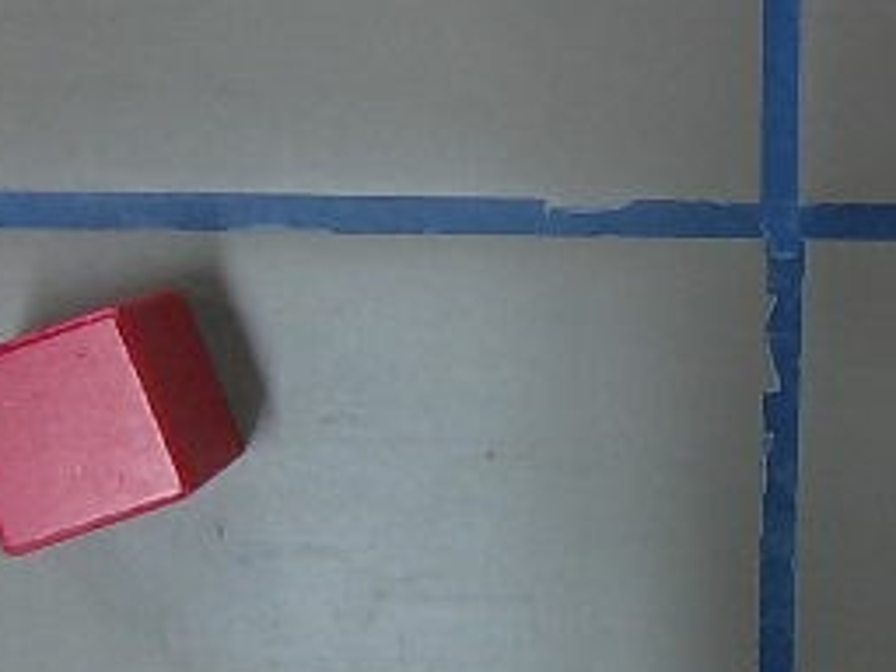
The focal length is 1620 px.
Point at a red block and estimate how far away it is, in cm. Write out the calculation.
Location: (96, 421)
Edges: (58, 328), (124, 516)
Size in the image = sqrt((124 - 58)^2 + (516 - 328)^2) = 199 px
Physical size: about 4.7 cm
Depth = focal length * physical size / size in the image = 1620 * 4.7 / 199 = 38.3 cm
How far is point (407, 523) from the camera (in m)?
0.439
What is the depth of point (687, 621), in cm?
44.4
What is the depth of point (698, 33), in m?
0.422
